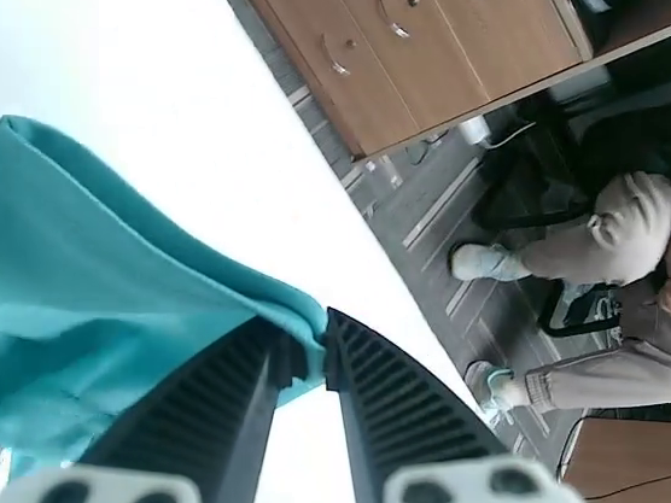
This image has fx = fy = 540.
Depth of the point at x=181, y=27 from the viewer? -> 0.311 meters.
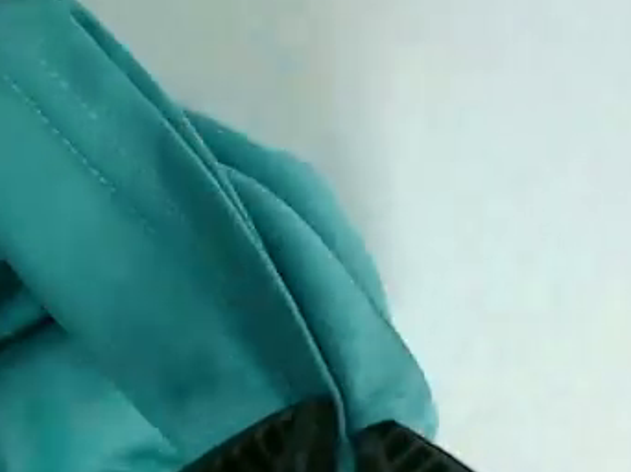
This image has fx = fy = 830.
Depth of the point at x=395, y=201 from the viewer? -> 0.188 meters.
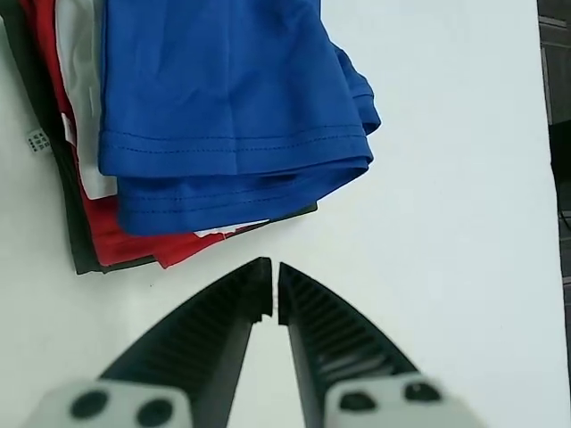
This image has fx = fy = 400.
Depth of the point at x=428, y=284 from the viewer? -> 0.316 meters.
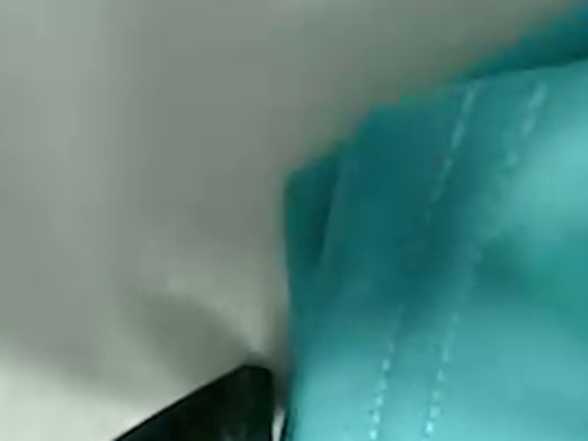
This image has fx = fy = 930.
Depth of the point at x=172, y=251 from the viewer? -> 0.106 meters.
